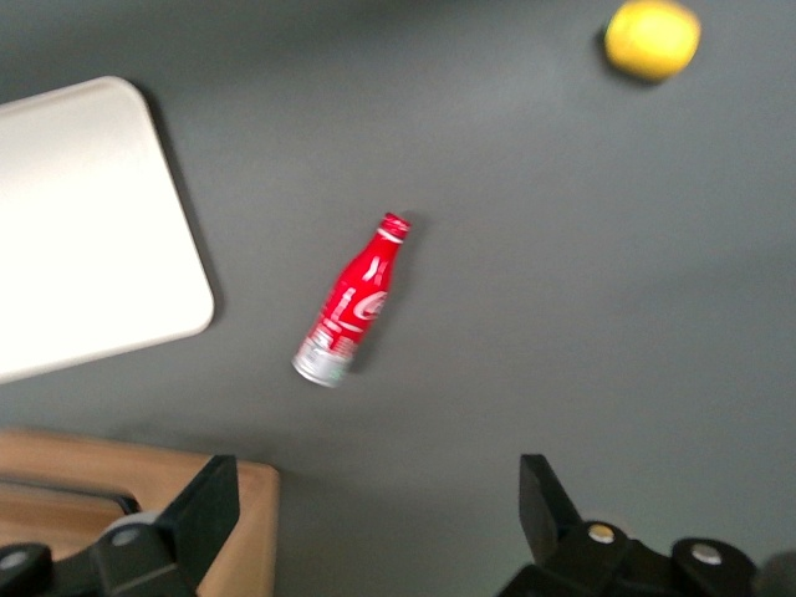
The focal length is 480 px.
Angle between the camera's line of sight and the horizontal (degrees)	77
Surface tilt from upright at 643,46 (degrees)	42
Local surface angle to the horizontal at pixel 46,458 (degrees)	89
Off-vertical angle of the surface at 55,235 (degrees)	90
